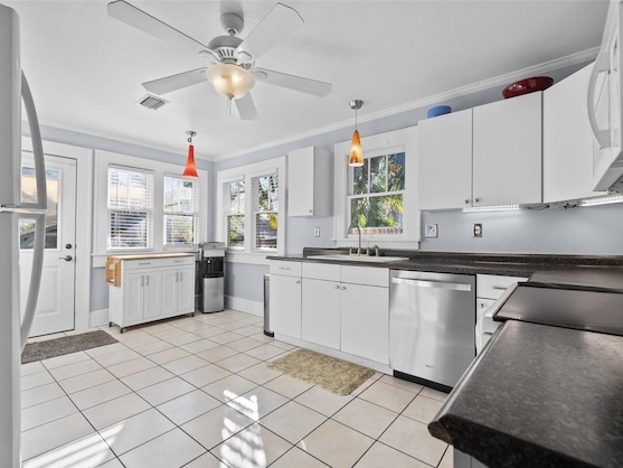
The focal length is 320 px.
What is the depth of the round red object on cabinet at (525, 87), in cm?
239.1
